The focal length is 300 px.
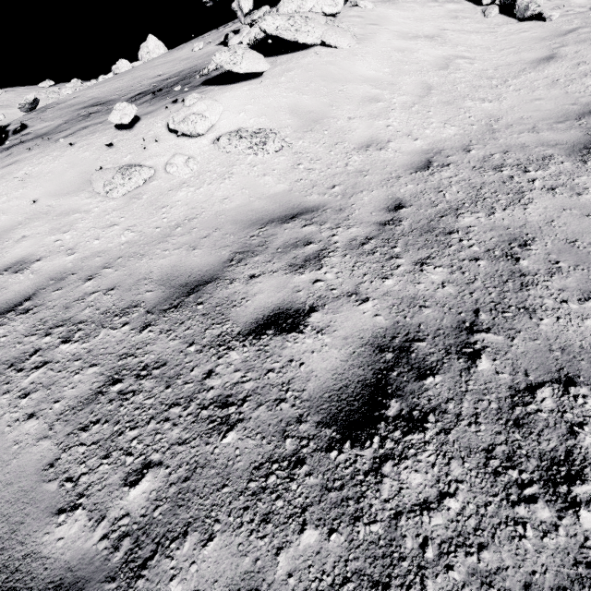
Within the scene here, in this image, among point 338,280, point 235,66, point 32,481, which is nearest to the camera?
point 32,481

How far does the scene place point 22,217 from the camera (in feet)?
16.5

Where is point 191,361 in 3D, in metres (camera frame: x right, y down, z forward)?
(-0.85, 0.54, 2.43)

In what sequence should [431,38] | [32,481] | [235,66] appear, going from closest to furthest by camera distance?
1. [32,481]
2. [235,66]
3. [431,38]

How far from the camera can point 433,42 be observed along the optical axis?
779 centimetres

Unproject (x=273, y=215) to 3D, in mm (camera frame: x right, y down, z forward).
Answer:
(-302, -1112, 4113)

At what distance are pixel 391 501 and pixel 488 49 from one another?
35.1 feet

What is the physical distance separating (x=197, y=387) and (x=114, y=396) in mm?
665

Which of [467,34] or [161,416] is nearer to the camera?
[161,416]

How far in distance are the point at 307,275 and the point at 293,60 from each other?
6623mm

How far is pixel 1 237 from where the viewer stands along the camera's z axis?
4.68m

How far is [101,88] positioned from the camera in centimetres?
1059

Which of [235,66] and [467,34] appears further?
[467,34]

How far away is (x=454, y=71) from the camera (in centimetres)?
676

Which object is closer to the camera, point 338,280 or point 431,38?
point 338,280

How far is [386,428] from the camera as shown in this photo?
5.90ft

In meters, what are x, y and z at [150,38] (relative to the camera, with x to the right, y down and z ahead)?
(-14.85, -26.42, 30.36)

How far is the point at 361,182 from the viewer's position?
4480 millimetres

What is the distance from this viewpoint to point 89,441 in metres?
2.04

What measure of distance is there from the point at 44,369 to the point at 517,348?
12.5 ft

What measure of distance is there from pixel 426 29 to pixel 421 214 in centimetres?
844

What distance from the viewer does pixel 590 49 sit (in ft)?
21.7

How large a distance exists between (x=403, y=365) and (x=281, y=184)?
3618mm
